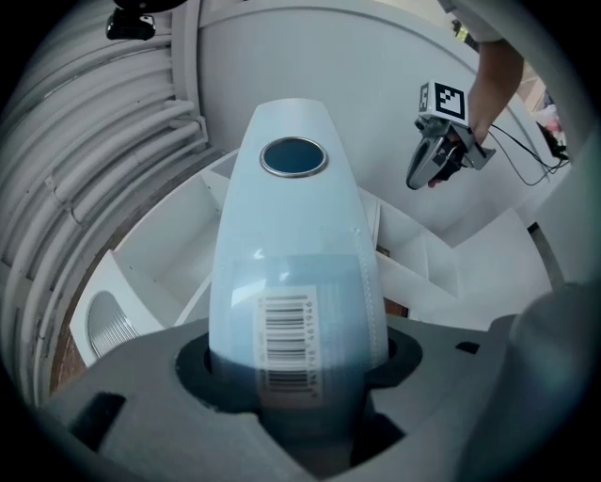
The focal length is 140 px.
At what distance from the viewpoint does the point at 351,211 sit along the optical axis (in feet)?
0.27

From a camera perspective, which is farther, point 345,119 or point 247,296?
point 345,119

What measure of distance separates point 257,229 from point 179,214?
0.53 m

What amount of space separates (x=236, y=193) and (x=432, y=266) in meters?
0.78

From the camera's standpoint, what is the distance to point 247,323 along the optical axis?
0.06 m

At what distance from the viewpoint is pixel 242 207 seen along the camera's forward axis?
0.09 m

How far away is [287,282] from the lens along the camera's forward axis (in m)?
0.07

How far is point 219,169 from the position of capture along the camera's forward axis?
1.580ft

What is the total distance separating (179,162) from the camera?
0.90m

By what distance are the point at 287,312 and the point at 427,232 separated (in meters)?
0.77

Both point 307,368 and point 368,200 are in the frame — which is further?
point 368,200

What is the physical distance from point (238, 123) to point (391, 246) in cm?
131.8

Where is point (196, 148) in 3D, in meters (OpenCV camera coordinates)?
(-0.949, -0.843, 0.979)

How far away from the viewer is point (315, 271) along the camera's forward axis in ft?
0.23

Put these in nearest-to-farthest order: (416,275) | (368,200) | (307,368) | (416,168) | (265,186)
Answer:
(307,368)
(265,186)
(416,168)
(416,275)
(368,200)

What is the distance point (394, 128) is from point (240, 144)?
1.07 meters

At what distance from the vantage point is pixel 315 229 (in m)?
0.08

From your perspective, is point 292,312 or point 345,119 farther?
point 345,119

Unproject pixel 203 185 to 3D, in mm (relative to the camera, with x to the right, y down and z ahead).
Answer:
(-368, -209, 458)

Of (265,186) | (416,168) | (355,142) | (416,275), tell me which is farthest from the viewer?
(355,142)

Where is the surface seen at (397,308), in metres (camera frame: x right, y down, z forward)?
(0.449, 0.314, 0.549)

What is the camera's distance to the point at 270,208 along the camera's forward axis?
0.09 m
